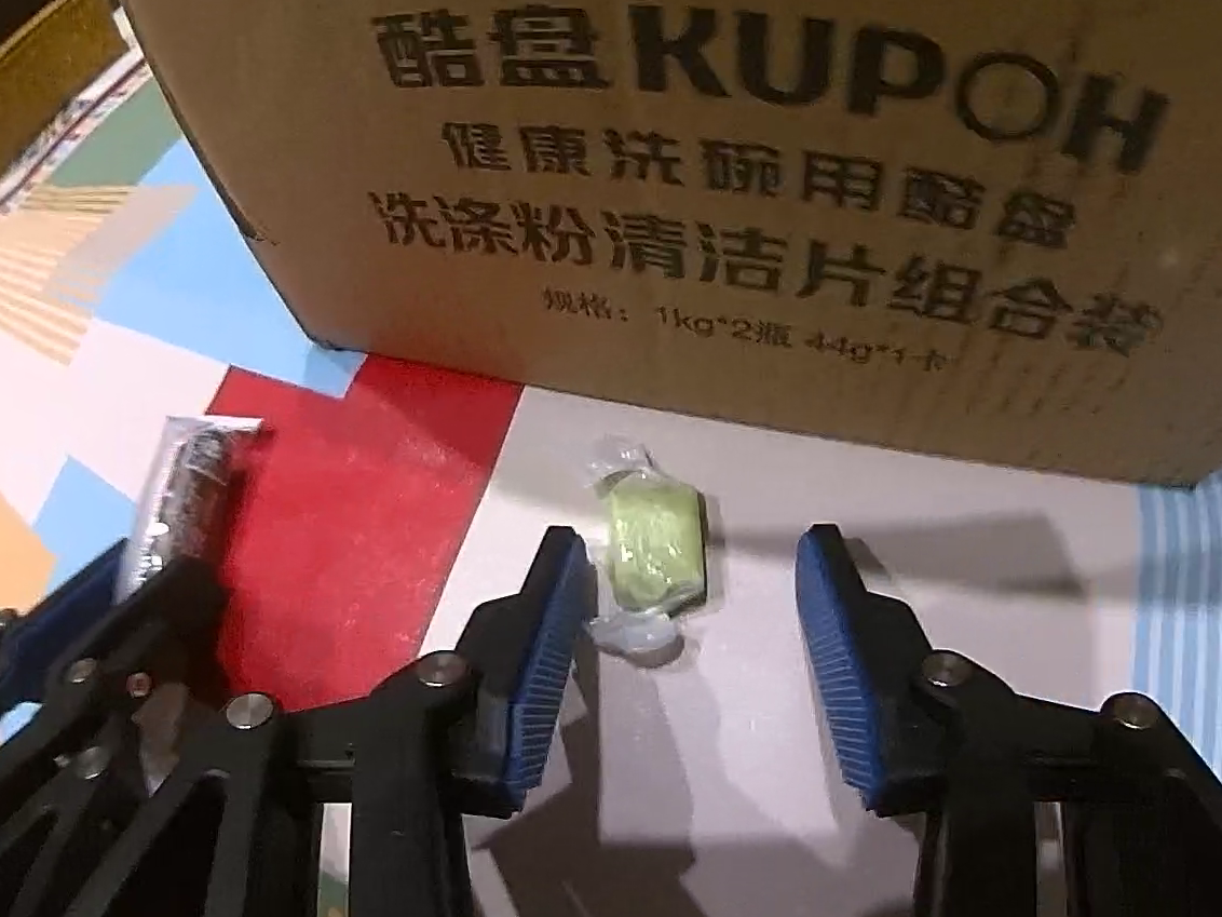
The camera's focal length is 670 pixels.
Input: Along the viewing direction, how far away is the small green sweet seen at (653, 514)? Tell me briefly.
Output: Measured from the camera, the small green sweet seen at (653, 514) is 12.6 cm away.
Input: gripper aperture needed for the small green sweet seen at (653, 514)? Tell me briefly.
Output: For the small green sweet seen at (653, 514), the width is 1.7 cm.
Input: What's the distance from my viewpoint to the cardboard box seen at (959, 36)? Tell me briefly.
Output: The estimated depth of the cardboard box seen at (959, 36) from the camera is 6.1 cm.
